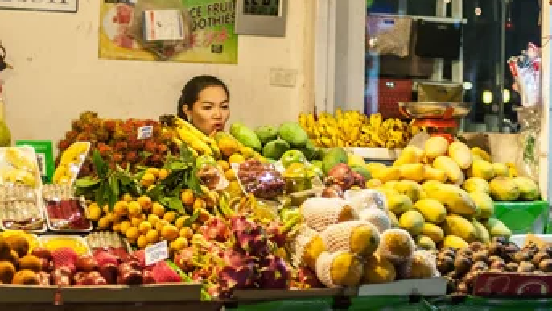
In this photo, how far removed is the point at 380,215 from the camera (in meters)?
5.40

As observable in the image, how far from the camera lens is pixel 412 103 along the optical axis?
7370mm

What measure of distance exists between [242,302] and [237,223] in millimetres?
369

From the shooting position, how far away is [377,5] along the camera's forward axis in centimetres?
831

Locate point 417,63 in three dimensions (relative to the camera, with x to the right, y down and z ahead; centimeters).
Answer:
(94, -61, 840)

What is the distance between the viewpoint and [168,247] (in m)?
5.26

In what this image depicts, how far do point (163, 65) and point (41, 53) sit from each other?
741 millimetres

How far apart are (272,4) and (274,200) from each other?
2.14 meters

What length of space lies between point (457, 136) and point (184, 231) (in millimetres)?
2306

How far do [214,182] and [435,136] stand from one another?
154 cm

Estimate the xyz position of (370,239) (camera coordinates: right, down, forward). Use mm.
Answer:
(383, 337, 5087)

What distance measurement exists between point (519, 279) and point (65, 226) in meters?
2.08

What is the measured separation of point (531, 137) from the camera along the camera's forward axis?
689 centimetres

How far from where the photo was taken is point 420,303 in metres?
5.23

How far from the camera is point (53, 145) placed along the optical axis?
23.9 feet

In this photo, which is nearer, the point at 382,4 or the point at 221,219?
the point at 221,219

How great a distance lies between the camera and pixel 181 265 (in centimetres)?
532

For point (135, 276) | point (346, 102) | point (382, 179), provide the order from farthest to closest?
point (346, 102) > point (382, 179) > point (135, 276)

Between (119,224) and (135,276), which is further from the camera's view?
(119,224)

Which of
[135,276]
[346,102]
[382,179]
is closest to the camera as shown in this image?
[135,276]

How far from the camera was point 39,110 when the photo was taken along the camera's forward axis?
7309 millimetres

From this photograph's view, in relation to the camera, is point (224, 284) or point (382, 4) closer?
point (224, 284)

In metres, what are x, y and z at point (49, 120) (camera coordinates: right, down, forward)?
(-1.32, -0.21, 7.32)
